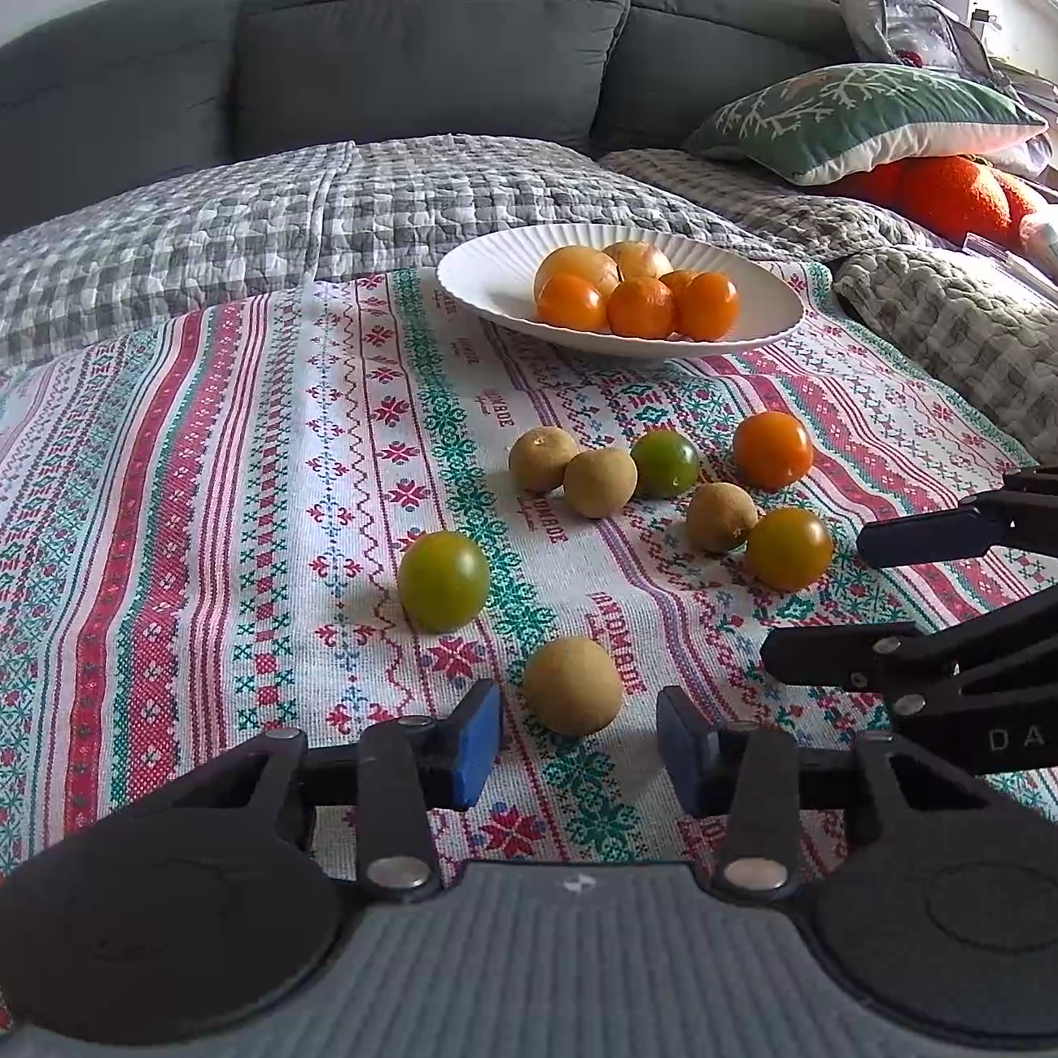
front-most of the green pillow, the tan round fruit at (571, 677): the tan round fruit
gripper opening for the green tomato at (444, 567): 0.03m
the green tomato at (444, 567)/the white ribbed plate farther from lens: the white ribbed plate
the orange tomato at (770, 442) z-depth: 0.24m
